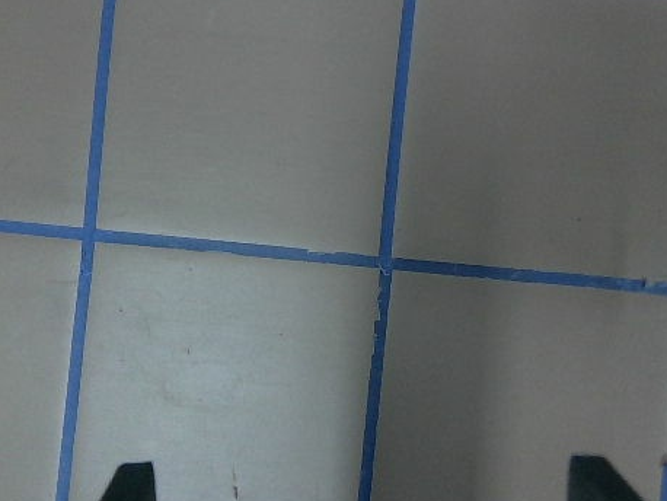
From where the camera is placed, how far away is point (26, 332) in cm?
53.6

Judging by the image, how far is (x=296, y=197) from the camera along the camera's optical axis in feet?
1.775

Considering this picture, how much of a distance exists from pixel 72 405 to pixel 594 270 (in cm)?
43.3

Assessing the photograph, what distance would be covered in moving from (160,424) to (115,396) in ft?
0.140

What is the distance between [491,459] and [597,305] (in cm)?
15.0

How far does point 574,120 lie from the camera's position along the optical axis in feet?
1.796

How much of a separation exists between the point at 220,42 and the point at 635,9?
33.4cm

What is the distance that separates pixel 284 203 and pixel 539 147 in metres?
0.209

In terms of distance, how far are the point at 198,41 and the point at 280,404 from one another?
0.299 meters

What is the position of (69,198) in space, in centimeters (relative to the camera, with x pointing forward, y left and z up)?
(53.5, 21.3, 4.2)

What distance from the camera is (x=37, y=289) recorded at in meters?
0.536

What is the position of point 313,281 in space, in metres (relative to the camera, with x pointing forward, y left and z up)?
(0.543, 0.016, -0.025)

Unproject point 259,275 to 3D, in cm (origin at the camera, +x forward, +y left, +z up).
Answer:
(54.2, 5.9, -2.0)

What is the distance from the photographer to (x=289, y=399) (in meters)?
0.544

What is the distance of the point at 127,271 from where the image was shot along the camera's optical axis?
0.538 metres

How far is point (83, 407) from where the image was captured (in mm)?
539

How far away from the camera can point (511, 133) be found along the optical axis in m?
0.546

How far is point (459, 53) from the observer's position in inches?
21.37
